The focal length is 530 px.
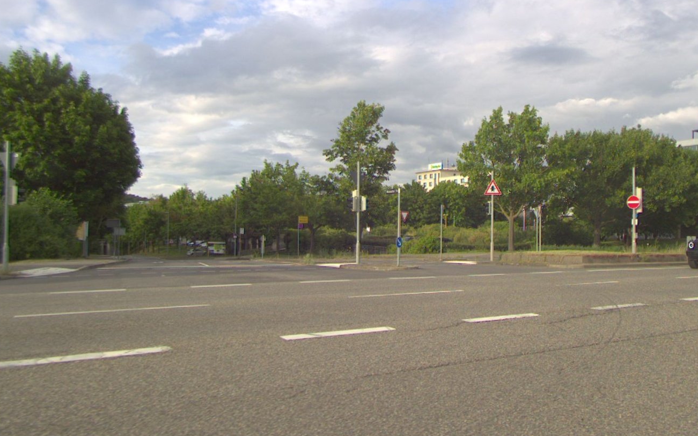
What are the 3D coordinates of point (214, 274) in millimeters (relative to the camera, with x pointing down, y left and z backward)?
(1547, 3773, -15178)

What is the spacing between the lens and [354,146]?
160 feet

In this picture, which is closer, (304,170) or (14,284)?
(14,284)

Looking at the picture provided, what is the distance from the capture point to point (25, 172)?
32.1m

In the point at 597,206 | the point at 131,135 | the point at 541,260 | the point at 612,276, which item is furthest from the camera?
the point at 597,206

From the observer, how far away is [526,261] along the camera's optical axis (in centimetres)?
2175

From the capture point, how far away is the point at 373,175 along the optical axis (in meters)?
46.7

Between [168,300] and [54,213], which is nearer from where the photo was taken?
[168,300]

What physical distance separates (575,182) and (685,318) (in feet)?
118

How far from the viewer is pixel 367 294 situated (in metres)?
10.8

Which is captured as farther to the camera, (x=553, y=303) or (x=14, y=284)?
(x=14, y=284)

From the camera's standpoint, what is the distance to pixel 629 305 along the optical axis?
30.1 ft

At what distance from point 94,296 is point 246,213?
2079 inches

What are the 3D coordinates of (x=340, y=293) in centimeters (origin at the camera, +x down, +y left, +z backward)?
(148, 17, -1088)

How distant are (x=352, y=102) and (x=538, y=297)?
3855cm

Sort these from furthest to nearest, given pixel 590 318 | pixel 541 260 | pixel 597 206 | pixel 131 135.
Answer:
1. pixel 597 206
2. pixel 131 135
3. pixel 541 260
4. pixel 590 318

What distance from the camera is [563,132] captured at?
4525cm

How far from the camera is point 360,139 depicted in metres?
49.0

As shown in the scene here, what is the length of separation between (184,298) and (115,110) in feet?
101

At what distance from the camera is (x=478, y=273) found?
16.1m

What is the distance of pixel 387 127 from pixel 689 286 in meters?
36.8

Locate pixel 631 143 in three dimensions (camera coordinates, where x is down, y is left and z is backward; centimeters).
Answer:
(-588, -2324, -4219)

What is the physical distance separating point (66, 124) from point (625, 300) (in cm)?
3253
